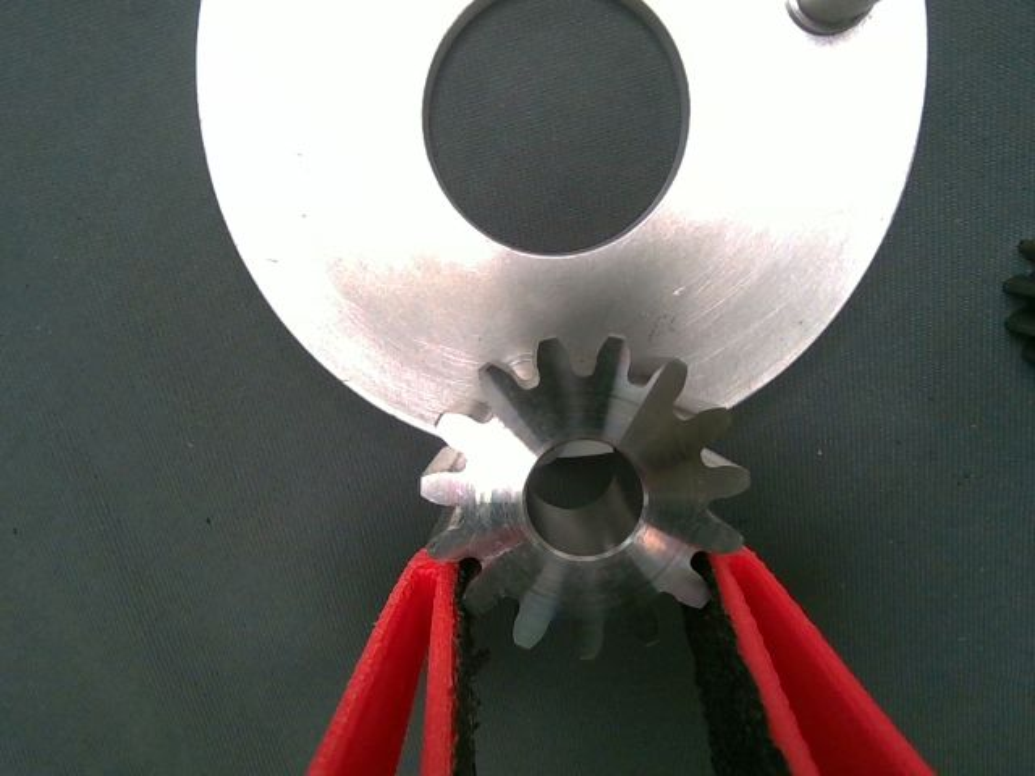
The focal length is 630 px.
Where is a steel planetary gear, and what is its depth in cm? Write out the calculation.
Location: (579, 556)
Edges: (430, 541), (712, 452)
Apparent span = sqrt((712 - 430)^2 + (541 - 452)^2) = 296 px
Real span ≈ 3.9 cm
Depth = focal length * real span / apparent span = 630 * 3.9 / 296 = 8.3 cm
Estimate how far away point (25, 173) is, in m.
0.128
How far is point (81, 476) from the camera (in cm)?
14.6
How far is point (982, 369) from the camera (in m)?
0.136
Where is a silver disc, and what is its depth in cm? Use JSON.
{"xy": [767, 225], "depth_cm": 12.1}
